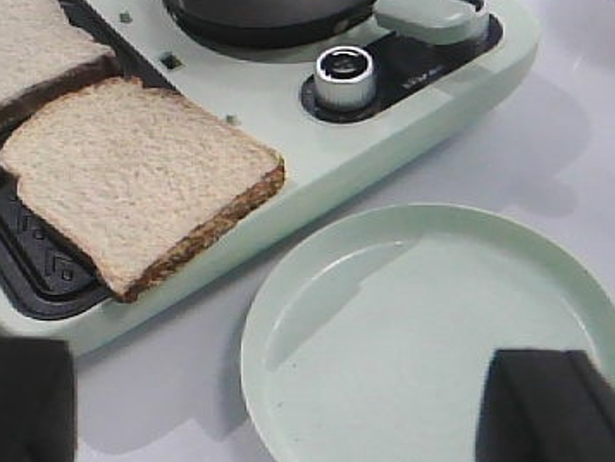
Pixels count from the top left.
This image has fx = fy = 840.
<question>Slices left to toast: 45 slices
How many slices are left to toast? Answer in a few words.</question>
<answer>45 slices</answer>
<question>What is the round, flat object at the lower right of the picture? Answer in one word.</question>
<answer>Plate</answer>
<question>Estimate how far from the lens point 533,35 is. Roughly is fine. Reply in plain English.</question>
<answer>The depth of point 533,35 is 49 cm.</answer>
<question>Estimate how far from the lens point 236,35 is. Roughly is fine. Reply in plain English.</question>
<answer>Judging by eye, point 236,35 is 50 cm from the camera.</answer>
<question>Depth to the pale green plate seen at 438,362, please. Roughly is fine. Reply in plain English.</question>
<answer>The pale green plate seen at 438,362 appears at a camera distance of 42 cm.</answer>
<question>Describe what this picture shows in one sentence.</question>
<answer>Two slices of bread rest on the dark plates of a pale green cooking appliance with a silver-rimmed knob, next to an empty pale green plate on a white surface.</answer>
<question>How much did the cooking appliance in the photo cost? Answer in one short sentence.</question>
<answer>The photo doesn't show its price, so I can't tell.</answer>
